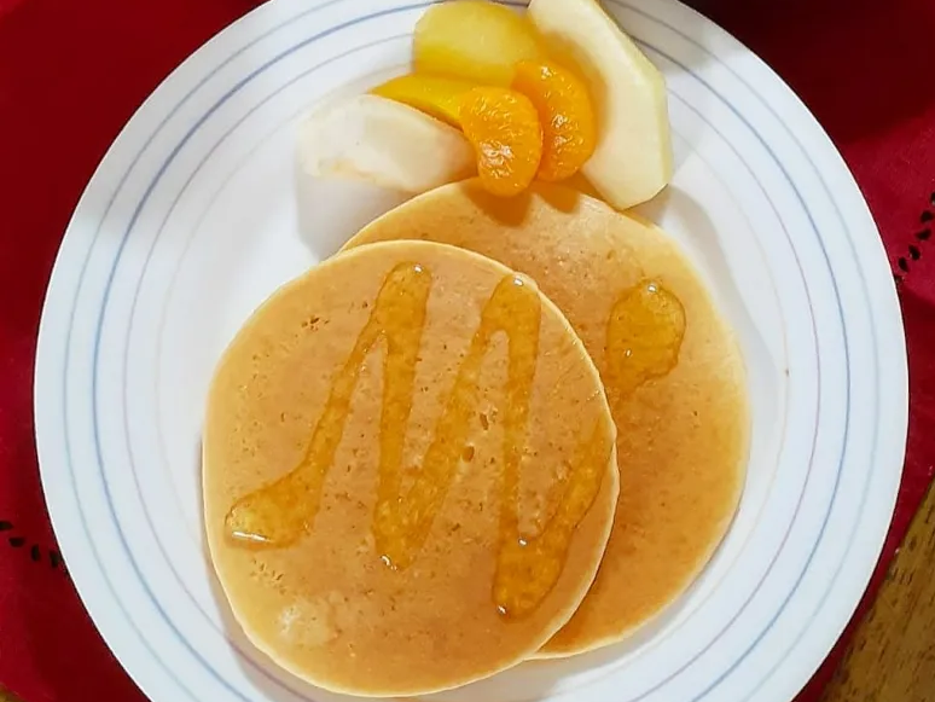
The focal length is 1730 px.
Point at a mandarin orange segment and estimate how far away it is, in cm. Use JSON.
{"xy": [559, 117], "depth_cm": 45.8}
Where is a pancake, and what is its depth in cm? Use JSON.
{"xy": [637, 372], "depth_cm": 46.6}
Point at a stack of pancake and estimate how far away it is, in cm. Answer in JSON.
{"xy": [474, 444], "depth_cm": 45.8}
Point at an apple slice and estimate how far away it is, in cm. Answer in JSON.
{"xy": [610, 92], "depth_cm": 46.3}
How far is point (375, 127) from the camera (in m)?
0.460
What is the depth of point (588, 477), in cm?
45.3
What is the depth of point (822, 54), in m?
0.496
